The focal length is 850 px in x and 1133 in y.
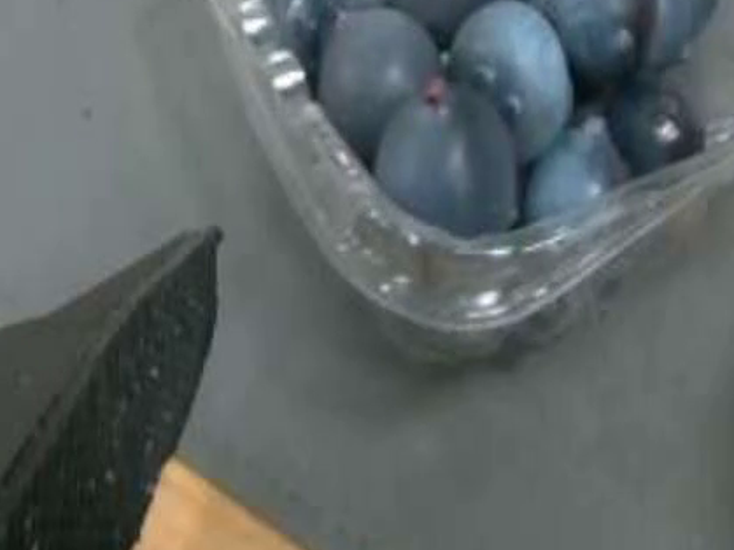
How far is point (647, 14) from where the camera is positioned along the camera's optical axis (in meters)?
0.137

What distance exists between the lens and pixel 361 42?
12.7 centimetres

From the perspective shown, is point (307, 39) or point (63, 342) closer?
point (63, 342)

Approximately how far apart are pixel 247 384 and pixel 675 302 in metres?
0.075

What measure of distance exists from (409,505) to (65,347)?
51 millimetres

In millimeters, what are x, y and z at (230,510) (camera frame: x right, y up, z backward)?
(-18, -24, -123)

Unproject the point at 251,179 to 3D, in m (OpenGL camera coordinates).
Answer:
(-0.020, 0.013, -0.156)

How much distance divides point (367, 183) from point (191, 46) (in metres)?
0.076

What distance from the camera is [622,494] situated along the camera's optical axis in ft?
0.417

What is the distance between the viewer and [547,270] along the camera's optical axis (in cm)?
11.3

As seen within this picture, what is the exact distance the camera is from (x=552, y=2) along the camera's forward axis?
13.7 cm

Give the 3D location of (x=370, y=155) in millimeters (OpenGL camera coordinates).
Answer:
(1, 13, -125)

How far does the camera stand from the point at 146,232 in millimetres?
148

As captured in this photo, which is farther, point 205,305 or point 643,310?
point 643,310

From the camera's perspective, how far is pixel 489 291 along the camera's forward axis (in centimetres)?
11.1

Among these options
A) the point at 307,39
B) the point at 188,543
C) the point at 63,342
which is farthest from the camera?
the point at 307,39

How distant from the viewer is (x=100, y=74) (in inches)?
6.60

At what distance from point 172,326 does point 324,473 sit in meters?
0.029

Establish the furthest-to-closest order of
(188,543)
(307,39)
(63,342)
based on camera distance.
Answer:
(307,39) > (188,543) > (63,342)

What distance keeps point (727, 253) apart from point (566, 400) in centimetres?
4.6

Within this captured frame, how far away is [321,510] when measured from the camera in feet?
0.404

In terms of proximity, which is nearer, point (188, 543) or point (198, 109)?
point (188, 543)

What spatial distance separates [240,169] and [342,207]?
0.051 m
